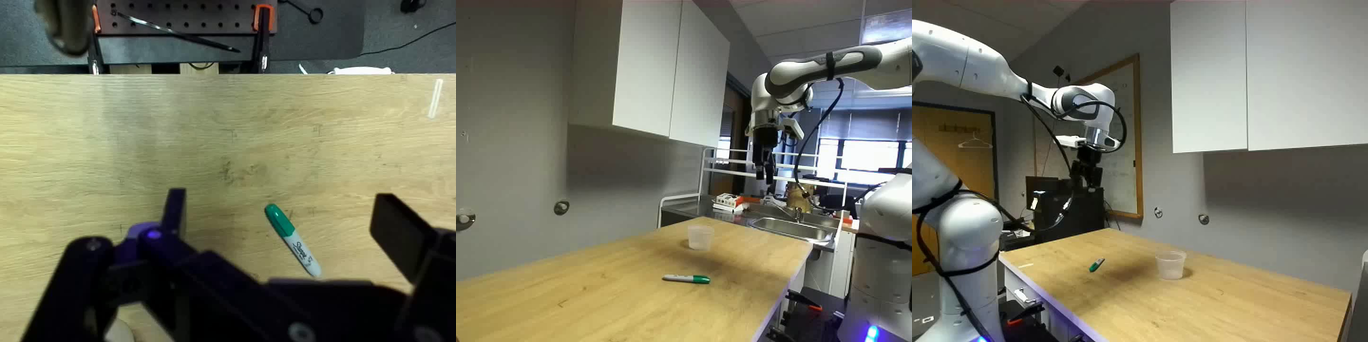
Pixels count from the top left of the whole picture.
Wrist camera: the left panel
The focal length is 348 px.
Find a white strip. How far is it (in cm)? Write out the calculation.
Location: (435, 98)
Edge pixels: (431, 118), (440, 78)
Apparent size = sqrt((440 - 431)**2 + (118 - 78)**2) = 41 px
Actual size ~ 5.9 cm
Distance from the camera = focal length * actual size / apparent size = 348 * 5.9 / 41 = 50.1 cm
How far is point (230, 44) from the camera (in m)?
0.532
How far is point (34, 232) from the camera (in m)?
0.451
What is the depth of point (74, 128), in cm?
43.6
